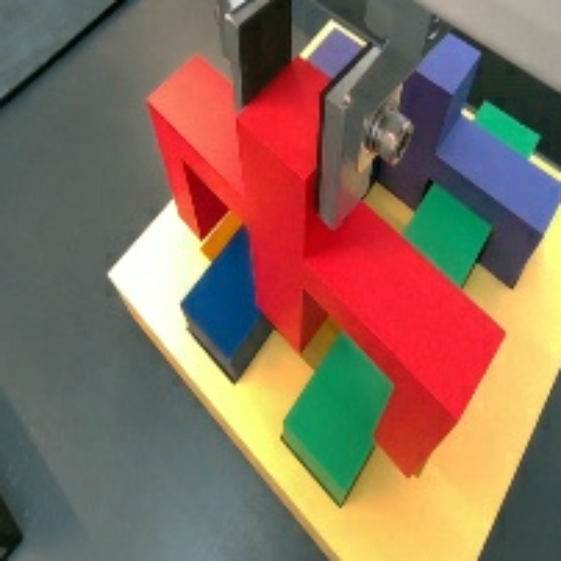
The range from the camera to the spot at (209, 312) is 224 millimetres.
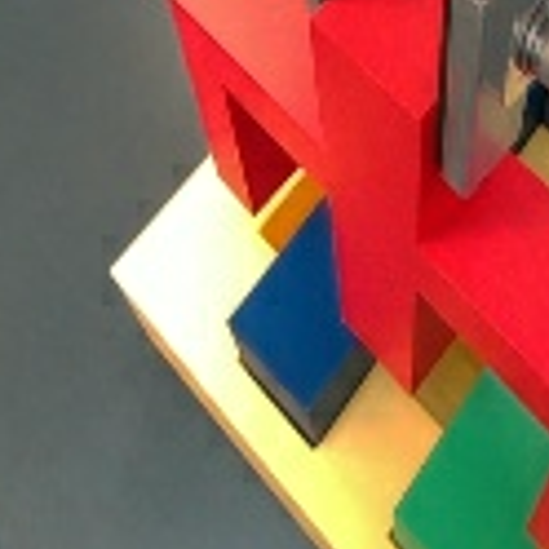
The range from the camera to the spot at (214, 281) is 270 millimetres.
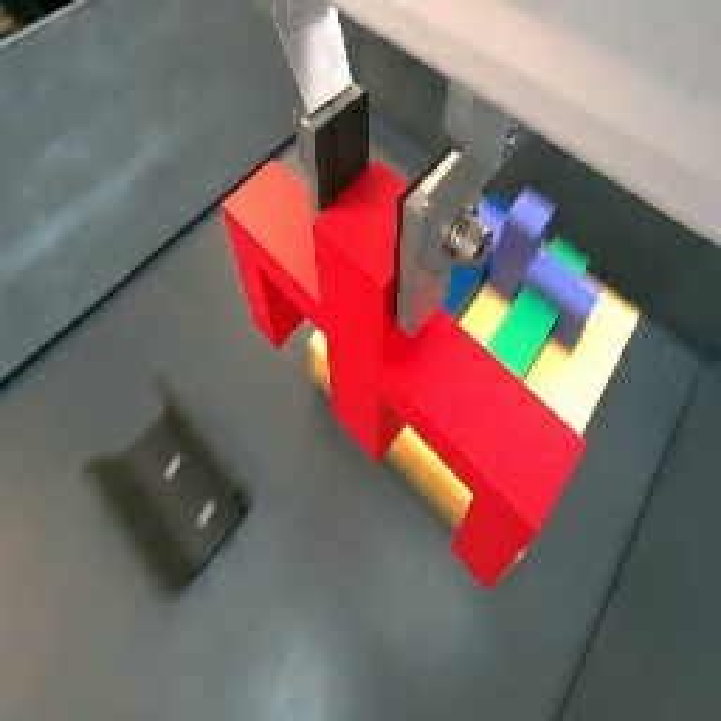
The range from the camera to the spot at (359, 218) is 141 millimetres.
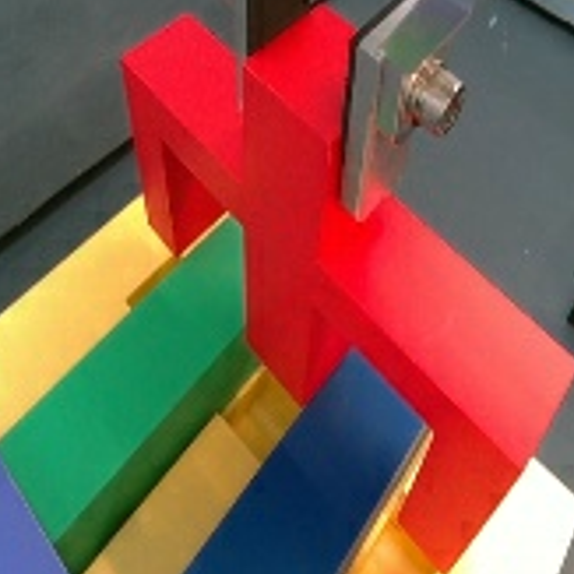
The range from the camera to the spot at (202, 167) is 178 millimetres.
